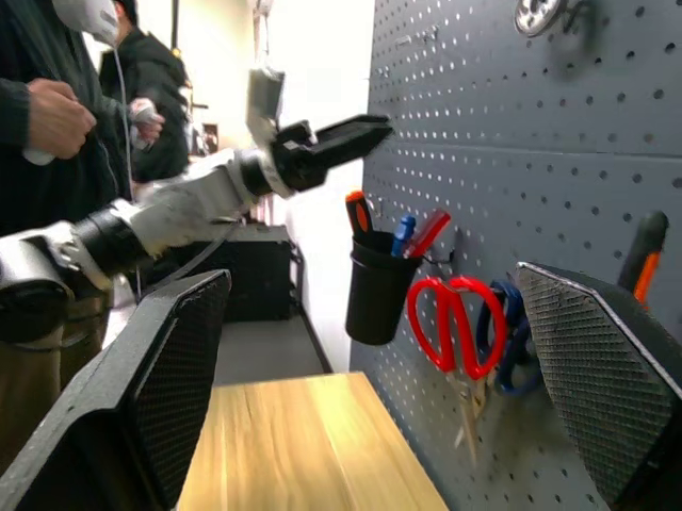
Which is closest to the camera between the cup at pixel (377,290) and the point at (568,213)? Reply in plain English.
The point at (568,213) is in front.
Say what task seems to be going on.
Robot arms seem to be reaching toward tools kept on a pegboard.
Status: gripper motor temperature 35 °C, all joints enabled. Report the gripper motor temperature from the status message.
35 °C
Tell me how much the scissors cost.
Can't tell from the photo.
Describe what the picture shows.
A gripper's view of a grey pegboard holding scissors and a black container of tools, with another robot arm, a wooden surface and people standing in the background.
